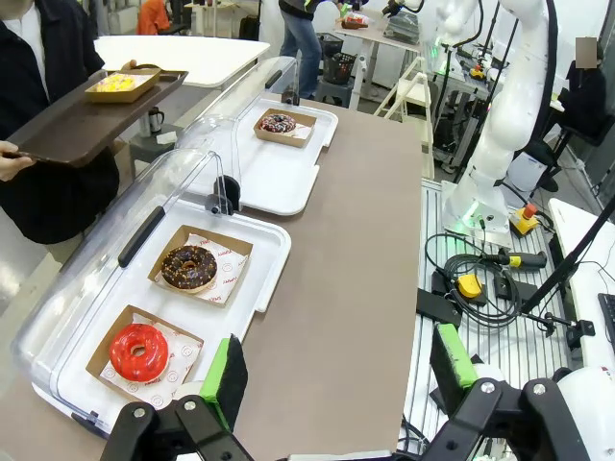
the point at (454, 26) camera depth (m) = 1.94
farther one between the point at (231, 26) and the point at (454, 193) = point at (231, 26)
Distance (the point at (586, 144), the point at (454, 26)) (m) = 2.23
